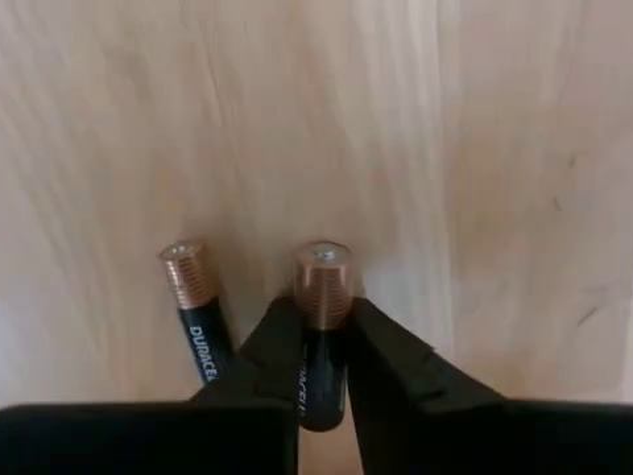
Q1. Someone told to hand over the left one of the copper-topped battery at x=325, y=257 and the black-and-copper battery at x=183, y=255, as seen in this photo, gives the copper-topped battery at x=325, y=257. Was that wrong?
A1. yes

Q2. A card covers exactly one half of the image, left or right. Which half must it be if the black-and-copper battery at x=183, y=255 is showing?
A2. right

